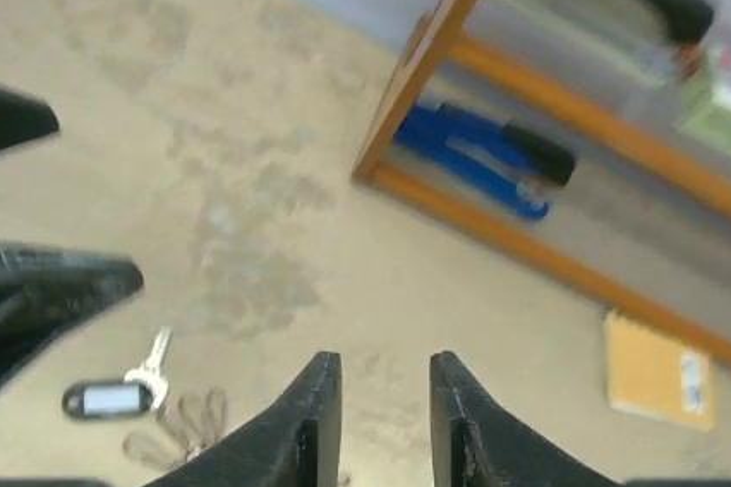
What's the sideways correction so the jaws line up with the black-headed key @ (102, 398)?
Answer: Estimate: 6.5 inches to the left.
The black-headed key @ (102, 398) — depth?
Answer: The black-headed key @ (102, 398) sits about 15.3 inches away.
